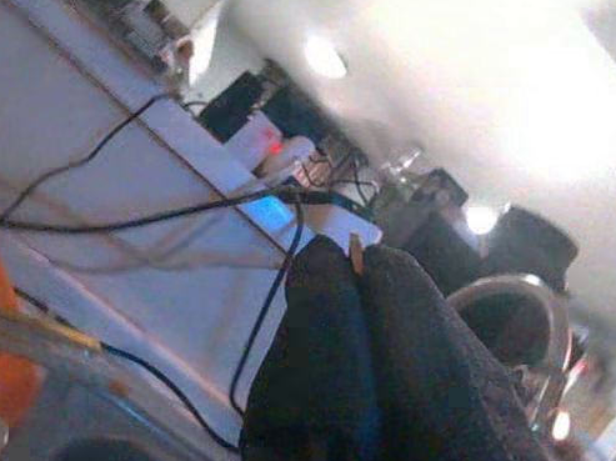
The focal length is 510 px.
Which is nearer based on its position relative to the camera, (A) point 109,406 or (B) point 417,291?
(B) point 417,291

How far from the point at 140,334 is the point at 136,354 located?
0.79 inches

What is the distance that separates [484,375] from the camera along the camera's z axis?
6.5 cm

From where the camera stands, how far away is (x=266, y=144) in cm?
54.7

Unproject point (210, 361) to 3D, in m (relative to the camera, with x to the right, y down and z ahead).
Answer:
(-0.103, 0.140, 0.541)

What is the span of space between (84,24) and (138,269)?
23.4 cm

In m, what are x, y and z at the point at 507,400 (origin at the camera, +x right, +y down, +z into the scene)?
(0.025, 0.022, 0.064)

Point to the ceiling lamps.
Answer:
[324, 55]

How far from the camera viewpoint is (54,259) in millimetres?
496

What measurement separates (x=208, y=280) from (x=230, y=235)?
0.175ft

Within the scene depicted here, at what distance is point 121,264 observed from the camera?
510 millimetres

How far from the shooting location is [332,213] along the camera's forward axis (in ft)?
1.69

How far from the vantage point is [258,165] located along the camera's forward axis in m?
0.54

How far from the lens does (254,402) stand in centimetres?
6.4

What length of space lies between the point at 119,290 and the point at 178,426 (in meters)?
0.15

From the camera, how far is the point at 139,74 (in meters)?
0.47

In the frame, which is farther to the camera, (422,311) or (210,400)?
(210,400)

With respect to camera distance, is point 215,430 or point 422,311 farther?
point 215,430
